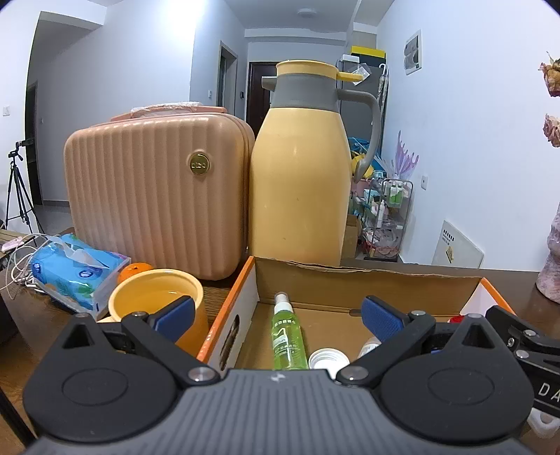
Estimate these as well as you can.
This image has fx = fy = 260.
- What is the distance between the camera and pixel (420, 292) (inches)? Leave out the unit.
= 12.0
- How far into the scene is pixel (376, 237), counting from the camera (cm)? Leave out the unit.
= 194.4
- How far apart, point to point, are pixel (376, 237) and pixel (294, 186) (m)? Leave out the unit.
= 1.802
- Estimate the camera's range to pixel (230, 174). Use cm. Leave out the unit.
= 30.2
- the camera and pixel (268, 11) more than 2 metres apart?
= Yes.
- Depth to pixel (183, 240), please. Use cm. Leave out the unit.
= 33.5
